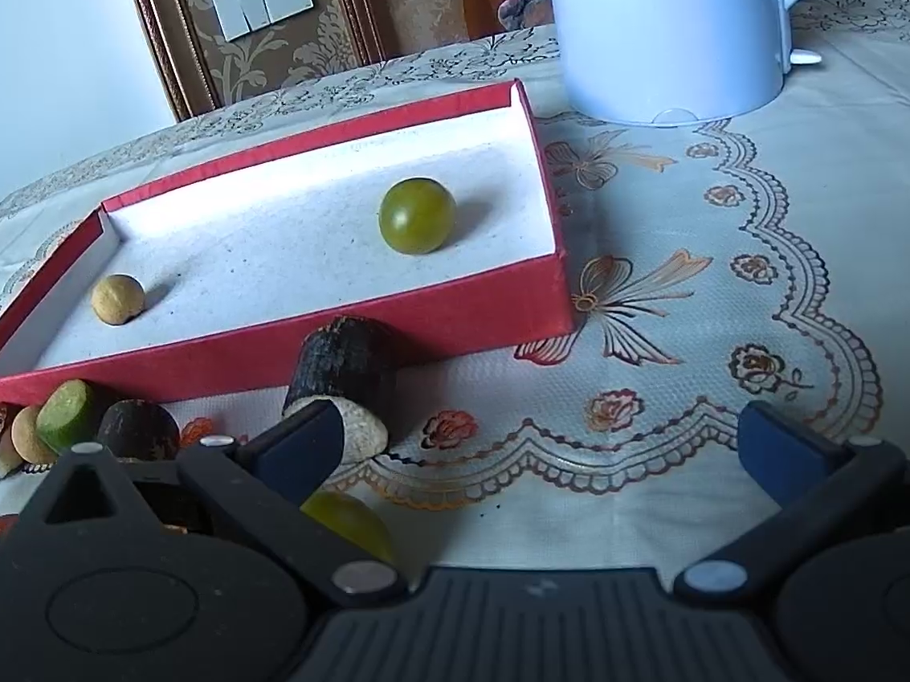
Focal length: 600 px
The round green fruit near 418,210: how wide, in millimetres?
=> Something like 33mm.
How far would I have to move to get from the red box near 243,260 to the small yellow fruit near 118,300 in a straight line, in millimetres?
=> 77mm
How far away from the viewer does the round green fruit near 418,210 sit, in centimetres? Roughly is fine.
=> Close to 25cm.
